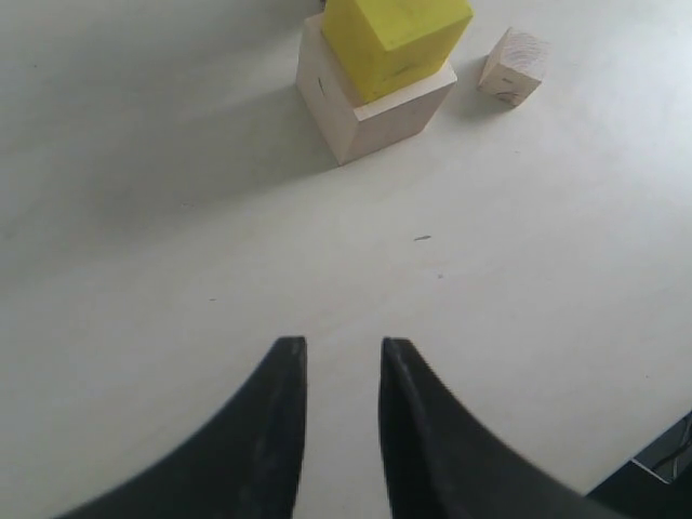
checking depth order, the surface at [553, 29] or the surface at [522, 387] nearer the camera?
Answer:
the surface at [522, 387]
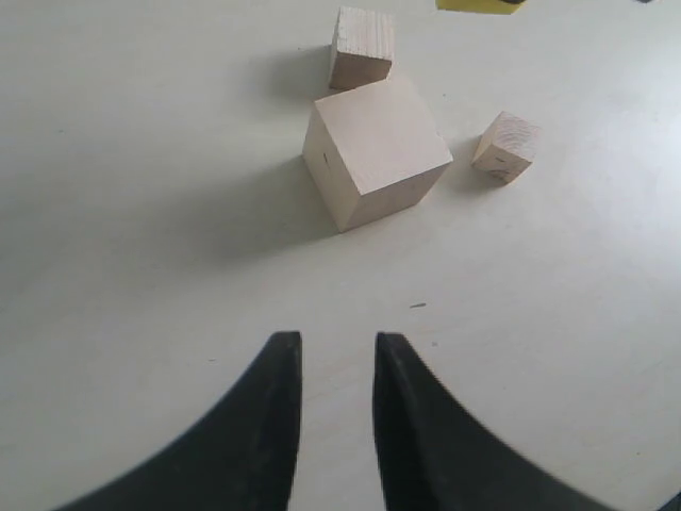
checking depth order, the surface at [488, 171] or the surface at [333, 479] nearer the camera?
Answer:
the surface at [333, 479]
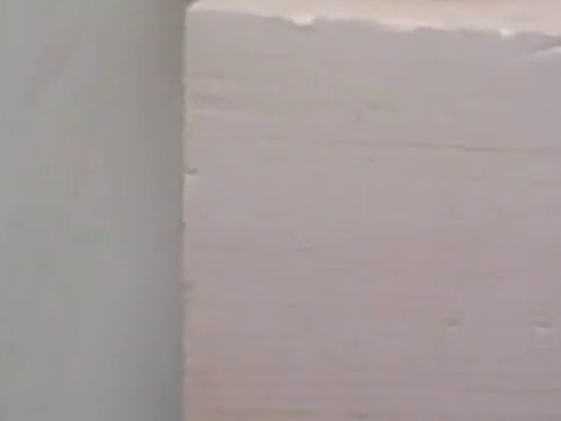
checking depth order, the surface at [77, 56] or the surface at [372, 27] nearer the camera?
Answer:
the surface at [372, 27]
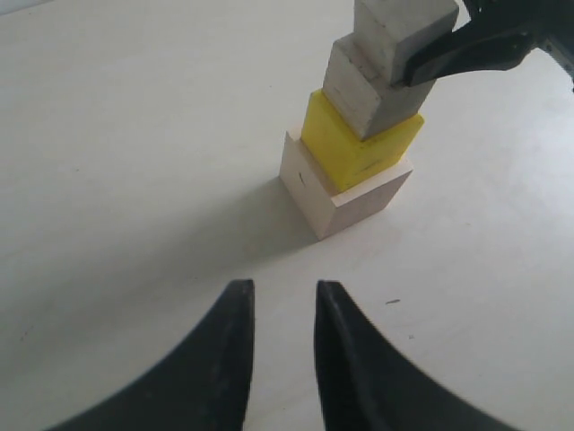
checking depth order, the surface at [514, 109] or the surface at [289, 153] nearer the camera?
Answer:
the surface at [289, 153]
